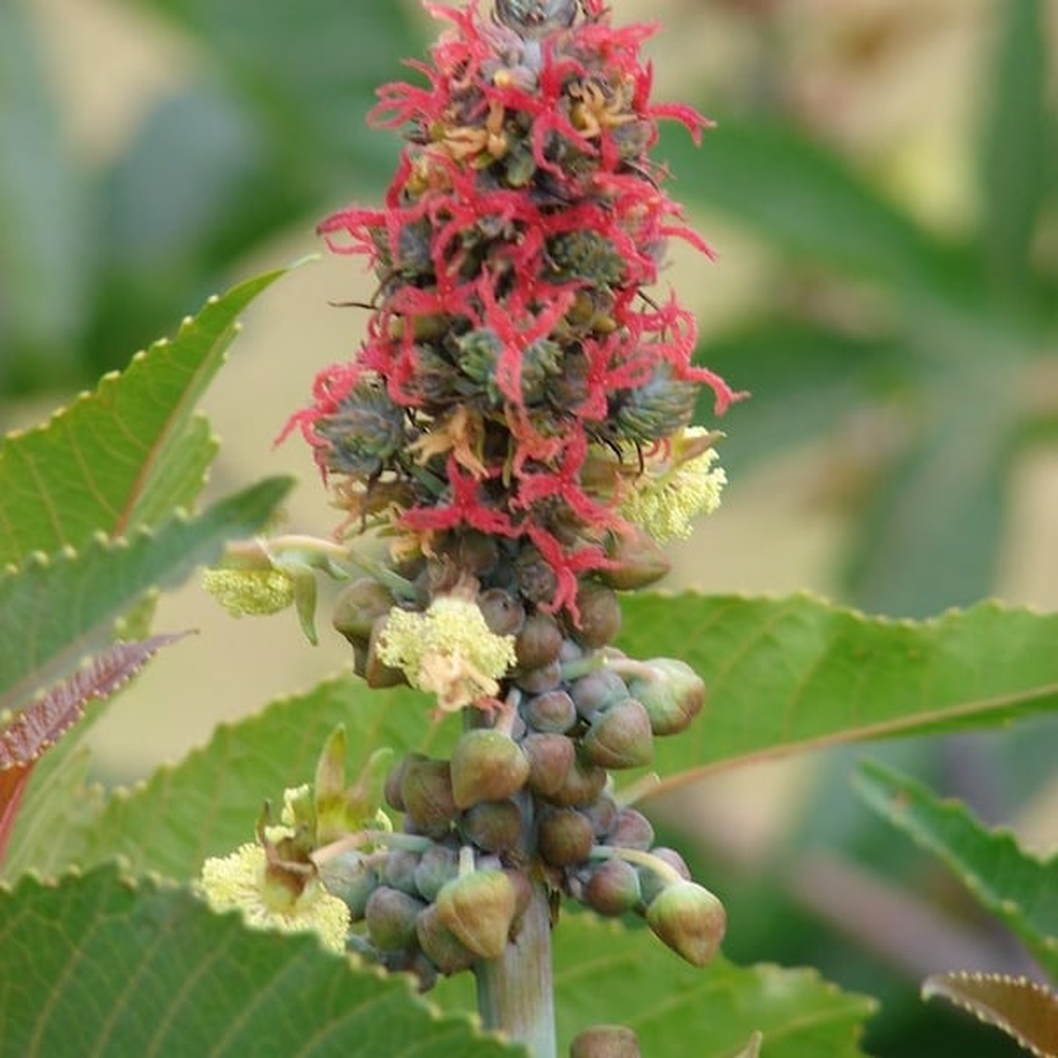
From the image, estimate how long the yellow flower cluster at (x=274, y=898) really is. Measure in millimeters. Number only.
18
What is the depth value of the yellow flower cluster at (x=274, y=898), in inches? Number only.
14.4
